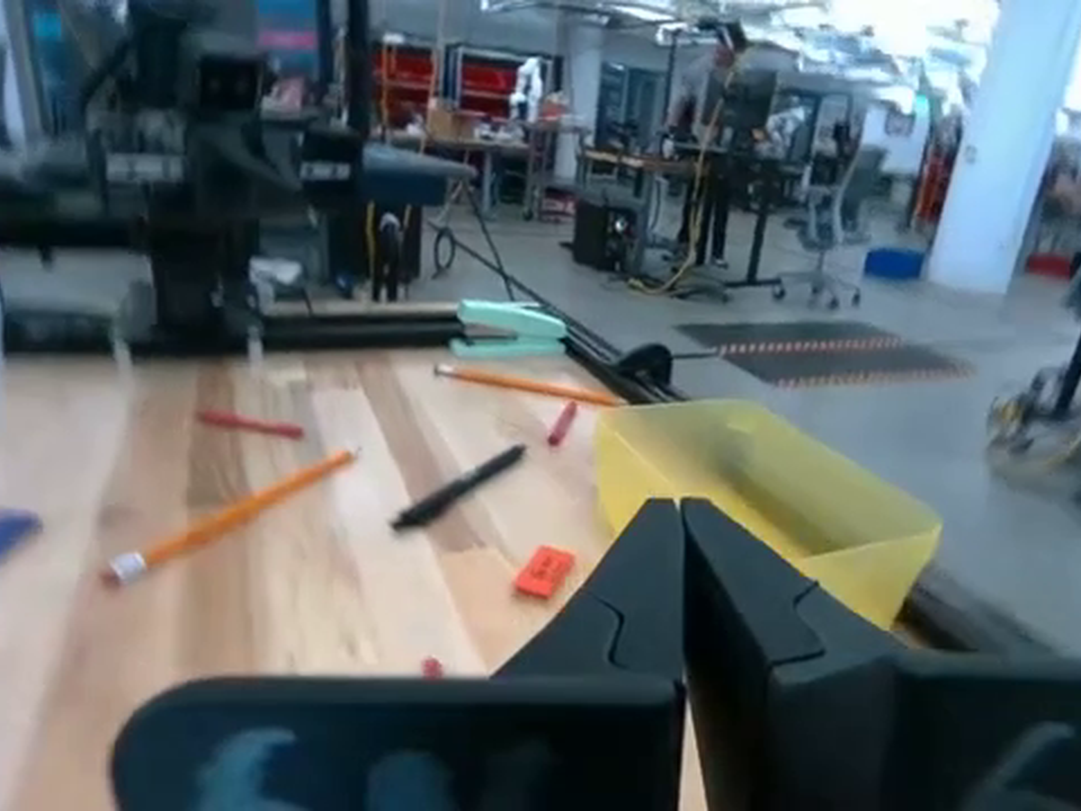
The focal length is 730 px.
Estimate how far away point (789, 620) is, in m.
0.066
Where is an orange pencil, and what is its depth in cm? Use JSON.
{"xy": [129, 564], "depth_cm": 37.3}
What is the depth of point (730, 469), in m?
0.530
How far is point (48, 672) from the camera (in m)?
0.311
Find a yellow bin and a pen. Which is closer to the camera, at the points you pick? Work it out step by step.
Yellow bin: at (710, 449), depth: about 53.3 cm
Pen: at (440, 498), depth: about 47.2 cm
Depths: 47.2 < 53.3
Answer: pen
